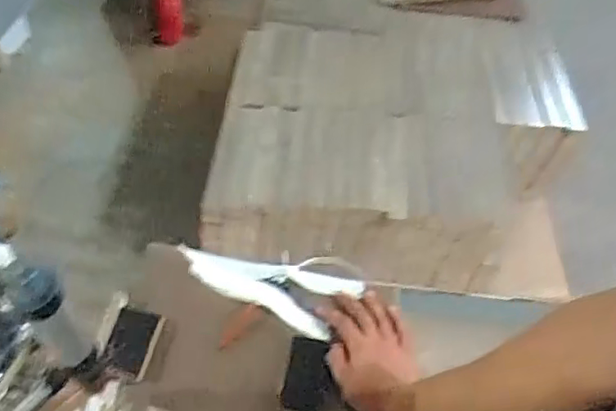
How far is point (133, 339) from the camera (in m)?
0.763
